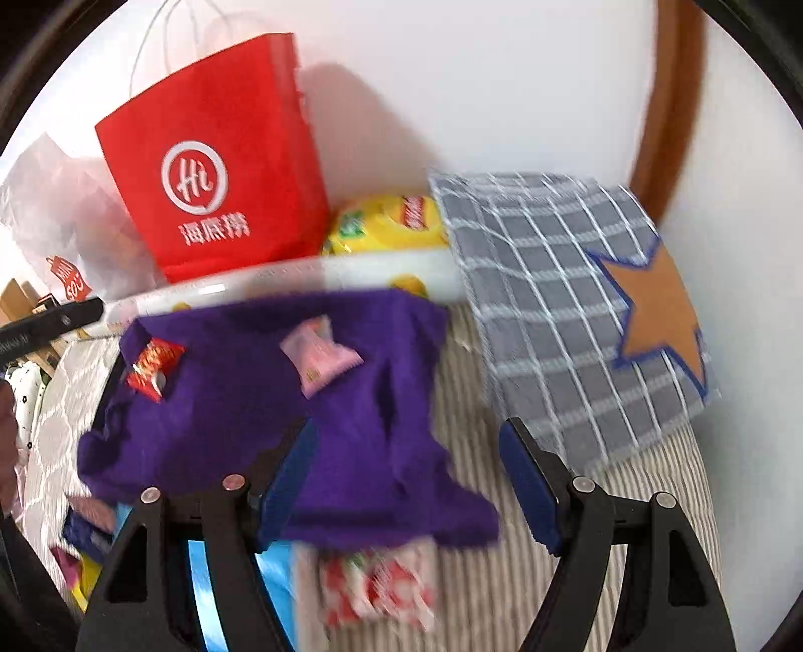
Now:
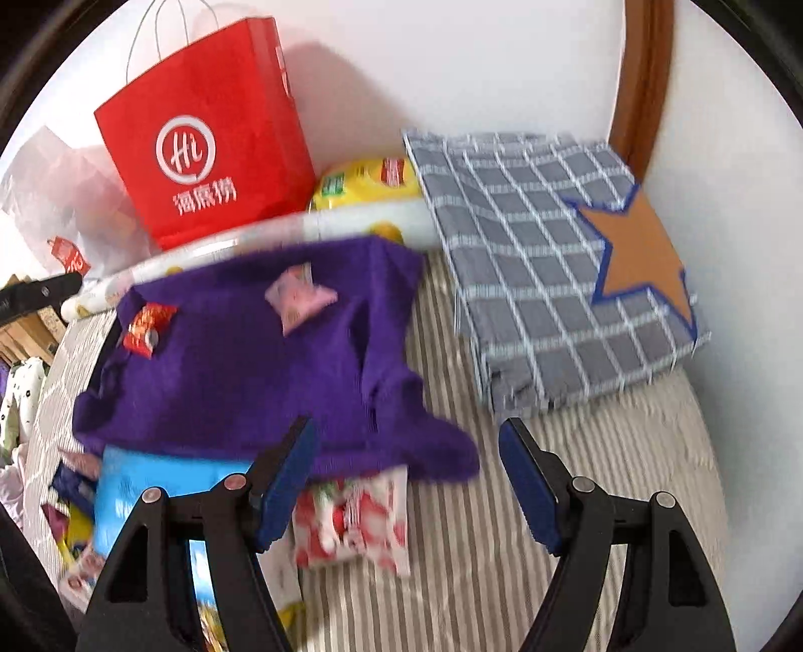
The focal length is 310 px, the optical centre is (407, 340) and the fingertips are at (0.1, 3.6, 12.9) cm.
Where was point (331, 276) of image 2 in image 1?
[353, 332]
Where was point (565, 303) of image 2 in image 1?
[588, 372]
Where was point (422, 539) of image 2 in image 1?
[447, 600]
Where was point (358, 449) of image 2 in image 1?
[384, 516]
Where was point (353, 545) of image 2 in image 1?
[384, 610]
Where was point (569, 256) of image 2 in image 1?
[593, 318]
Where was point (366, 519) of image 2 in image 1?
[397, 587]
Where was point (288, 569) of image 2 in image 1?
[318, 628]
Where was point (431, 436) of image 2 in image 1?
[454, 503]
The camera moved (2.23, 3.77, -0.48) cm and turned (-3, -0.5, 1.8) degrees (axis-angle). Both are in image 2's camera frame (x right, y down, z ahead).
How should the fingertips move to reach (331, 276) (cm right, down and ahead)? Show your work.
Same point in image 1: (353, 332)
Lens distortion: too large to triangulate
Depth by eye ~ 27.1 cm
Right of the camera ~ -6.8 cm
Down from the camera ~ -5.9 cm
From the fingertips = (right, down, depth) - fingertips = (-6.8, -5.9, 27.1) - (0.1, 3.6, 12.9) = (-6.9, -9.5, 14.2) cm
Would closing now pinch that exact spot? no
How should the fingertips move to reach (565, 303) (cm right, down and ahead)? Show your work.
Same point in image 1: (588, 372)
Lens distortion: too large to triangulate
Depth by eye ~ 22.2 cm
Right of the camera ~ 12.6 cm
Down from the camera ~ -3.0 cm
From the fingertips = (right, down, depth) - fingertips = (12.6, -3.0, 22.2) - (0.1, 3.6, 12.9) = (12.5, -6.6, 9.3) cm
Would closing now pinch that exact spot? no
